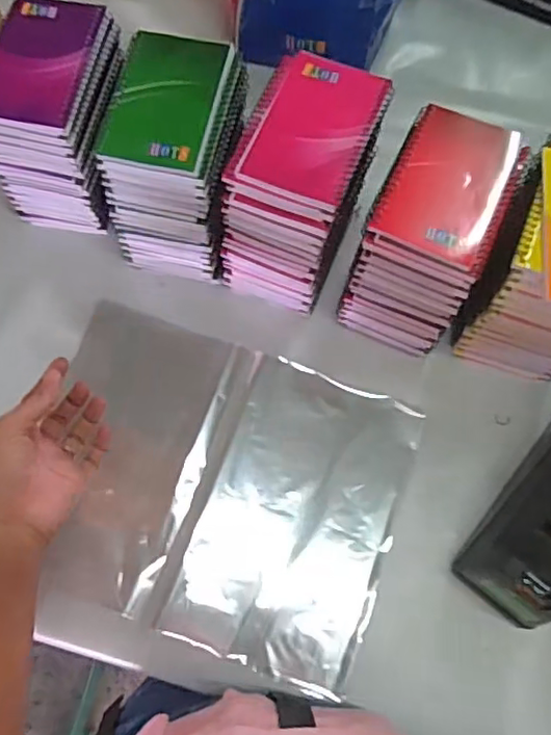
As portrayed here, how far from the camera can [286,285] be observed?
1.876ft

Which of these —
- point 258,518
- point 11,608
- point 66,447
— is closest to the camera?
point 11,608

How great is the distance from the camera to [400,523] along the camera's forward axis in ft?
1.774

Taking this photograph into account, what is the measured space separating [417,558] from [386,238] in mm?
268

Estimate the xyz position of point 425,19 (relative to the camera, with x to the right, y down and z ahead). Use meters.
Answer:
(0.172, -0.399, 0.718)

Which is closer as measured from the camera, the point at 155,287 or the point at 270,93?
the point at 270,93

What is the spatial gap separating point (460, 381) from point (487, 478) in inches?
3.62

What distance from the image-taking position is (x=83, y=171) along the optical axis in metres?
0.536

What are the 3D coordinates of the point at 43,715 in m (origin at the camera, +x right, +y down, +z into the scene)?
(-0.416, 0.623, 1.115)

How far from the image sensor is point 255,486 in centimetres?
54.5

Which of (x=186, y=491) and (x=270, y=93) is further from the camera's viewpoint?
(x=186, y=491)

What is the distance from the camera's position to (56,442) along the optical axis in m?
0.471

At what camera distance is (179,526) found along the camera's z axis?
53.8 centimetres

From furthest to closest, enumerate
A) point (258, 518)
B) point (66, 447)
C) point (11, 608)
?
point (258, 518)
point (66, 447)
point (11, 608)

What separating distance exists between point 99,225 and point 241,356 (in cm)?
19.4

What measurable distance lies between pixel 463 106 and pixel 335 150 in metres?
0.300

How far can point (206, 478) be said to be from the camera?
553 mm

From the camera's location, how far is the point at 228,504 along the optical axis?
0.539 meters

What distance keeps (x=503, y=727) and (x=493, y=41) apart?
2.316 ft

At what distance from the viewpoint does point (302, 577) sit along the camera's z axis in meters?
0.520

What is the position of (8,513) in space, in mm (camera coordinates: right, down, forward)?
(-161, 88, 377)

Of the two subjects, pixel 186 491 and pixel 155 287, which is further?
pixel 155 287

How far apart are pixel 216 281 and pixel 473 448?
0.286m
